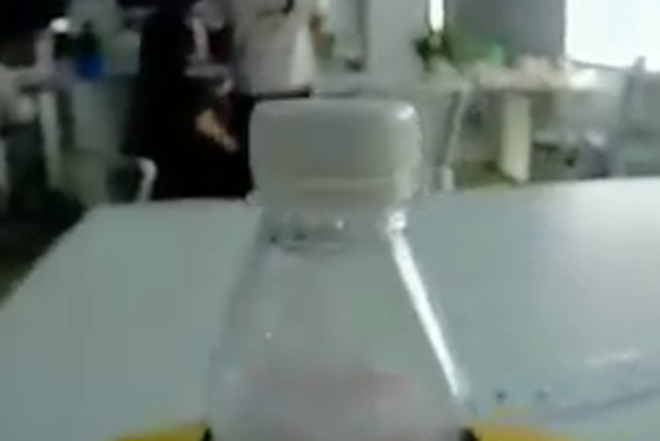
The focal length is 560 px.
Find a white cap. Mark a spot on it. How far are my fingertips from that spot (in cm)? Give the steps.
Where the fingertips would meet: at (319, 408), depth ≈ 12.4 cm
White cap: at (341, 151), depth ≈ 8.9 cm
Forward = object depth - fingertip depth = 8.9 - 12.4 = -3.5 cm
Right of the fingertips ≈ 0.4 cm
Down from the fingertips ≈ -5.7 cm
Distance = √(forward² + right² + down²) = √((-3.5)² + 0.4² + (-5.7)²) = 6.7 cm
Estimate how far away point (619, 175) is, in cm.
214.8
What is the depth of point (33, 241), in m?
2.533
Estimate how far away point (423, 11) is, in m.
5.404
